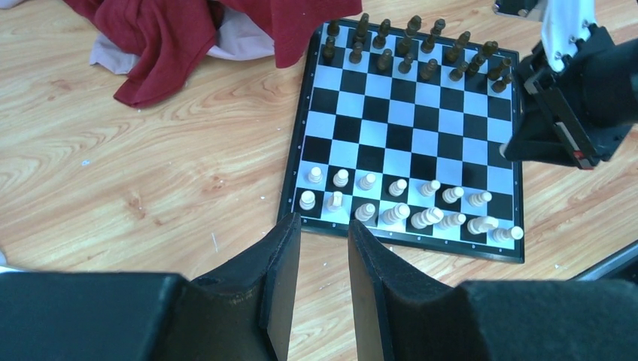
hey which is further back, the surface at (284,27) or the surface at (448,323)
the surface at (284,27)
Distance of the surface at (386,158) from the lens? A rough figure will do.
about 38 cm
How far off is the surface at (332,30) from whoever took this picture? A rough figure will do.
about 41 cm
